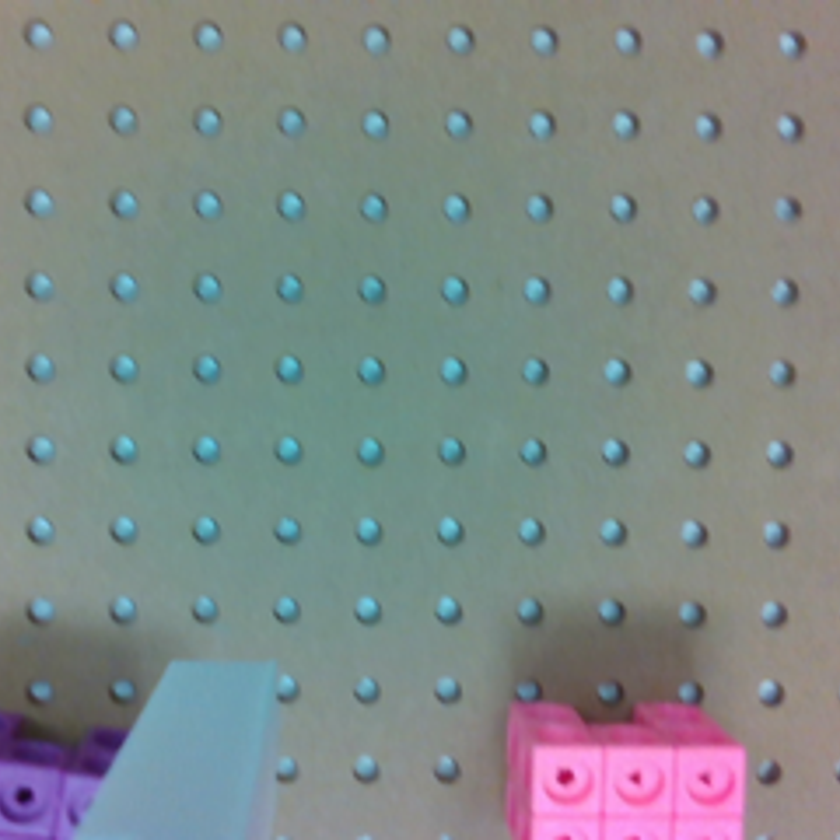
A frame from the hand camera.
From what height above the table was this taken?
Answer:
The camera is at 295 mm.
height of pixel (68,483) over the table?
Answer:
Its height is 0 mm.
